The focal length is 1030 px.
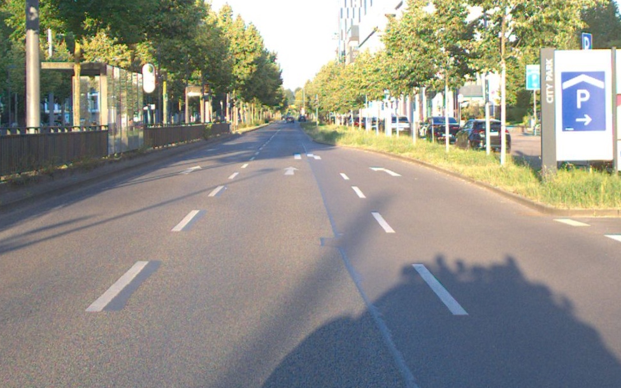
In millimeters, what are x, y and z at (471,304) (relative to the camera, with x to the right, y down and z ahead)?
(1343, 870, 8703)

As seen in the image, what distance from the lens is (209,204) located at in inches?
698

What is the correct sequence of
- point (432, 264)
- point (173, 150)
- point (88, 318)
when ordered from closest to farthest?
point (88, 318) → point (432, 264) → point (173, 150)

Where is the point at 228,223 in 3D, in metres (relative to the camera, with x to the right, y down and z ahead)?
(-1.19, 0.40, 14.99)

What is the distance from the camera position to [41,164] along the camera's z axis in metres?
21.6

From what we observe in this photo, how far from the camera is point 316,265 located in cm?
1102

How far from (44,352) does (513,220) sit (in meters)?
10.1

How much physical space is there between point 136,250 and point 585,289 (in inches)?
198

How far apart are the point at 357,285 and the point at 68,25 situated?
20.3m

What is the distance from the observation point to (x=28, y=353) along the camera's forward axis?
6.80m

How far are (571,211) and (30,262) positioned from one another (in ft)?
32.2

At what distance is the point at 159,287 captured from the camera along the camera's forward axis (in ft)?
30.6

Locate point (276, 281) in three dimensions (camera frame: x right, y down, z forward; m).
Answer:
(-0.32, 0.78, 9.71)

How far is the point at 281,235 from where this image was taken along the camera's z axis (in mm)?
13540

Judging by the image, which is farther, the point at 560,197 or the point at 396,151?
the point at 396,151

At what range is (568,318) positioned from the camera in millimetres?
7993

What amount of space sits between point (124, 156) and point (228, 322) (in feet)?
79.7

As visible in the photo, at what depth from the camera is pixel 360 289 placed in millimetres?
9388

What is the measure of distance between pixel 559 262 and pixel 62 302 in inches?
210

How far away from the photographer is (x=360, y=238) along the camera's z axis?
1318 cm

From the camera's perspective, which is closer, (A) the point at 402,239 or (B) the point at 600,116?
(A) the point at 402,239

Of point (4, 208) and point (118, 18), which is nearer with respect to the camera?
point (4, 208)

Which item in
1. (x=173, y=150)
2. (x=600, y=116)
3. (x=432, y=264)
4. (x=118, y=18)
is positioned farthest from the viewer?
(x=173, y=150)
